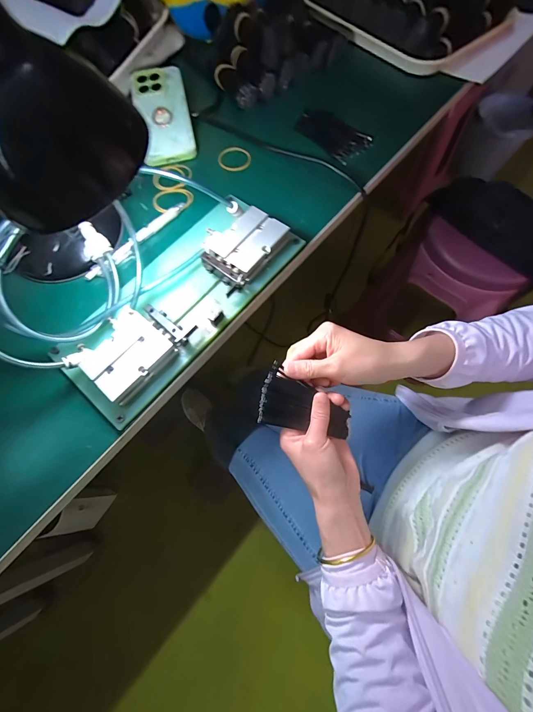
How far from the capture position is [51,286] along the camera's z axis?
13.46 inches

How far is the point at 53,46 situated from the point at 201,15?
1.540 ft

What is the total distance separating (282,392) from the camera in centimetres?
30.2

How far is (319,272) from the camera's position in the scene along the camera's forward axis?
3.153 ft

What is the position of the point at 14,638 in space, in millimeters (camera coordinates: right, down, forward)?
(-620, 695, 735)

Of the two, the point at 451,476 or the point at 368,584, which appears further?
the point at 451,476

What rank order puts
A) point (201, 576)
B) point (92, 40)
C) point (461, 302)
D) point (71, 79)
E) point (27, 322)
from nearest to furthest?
1. point (71, 79)
2. point (27, 322)
3. point (92, 40)
4. point (461, 302)
5. point (201, 576)

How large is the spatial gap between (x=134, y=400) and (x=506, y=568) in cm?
30.5

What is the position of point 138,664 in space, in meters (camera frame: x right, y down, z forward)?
(-0.278, 0.670, 0.650)

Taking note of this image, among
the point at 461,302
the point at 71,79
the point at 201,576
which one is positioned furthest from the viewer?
the point at 201,576

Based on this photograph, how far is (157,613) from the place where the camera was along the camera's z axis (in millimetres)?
743

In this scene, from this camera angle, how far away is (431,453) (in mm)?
371

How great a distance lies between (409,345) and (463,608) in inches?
7.88

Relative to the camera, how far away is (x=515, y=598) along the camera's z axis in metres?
0.167

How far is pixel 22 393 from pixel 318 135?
480 mm

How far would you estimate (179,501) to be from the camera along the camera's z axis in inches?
37.91

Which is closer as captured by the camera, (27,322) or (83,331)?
(83,331)

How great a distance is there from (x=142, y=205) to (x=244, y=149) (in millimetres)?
163

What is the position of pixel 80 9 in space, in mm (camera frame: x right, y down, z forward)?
(-242, -451, 389)

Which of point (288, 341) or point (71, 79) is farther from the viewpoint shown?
point (288, 341)

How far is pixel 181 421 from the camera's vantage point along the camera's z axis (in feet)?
3.403

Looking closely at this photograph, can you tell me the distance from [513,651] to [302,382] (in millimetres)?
217

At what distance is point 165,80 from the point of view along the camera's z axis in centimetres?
42.4
